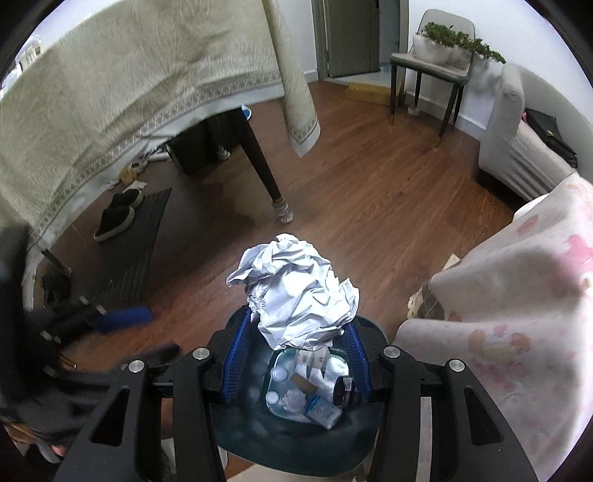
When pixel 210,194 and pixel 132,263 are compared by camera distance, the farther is pixel 210,194.
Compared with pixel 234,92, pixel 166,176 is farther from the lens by 71 centimetres.
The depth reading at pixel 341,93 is 142 centimetres.
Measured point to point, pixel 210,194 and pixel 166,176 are 39 centimetres apart.
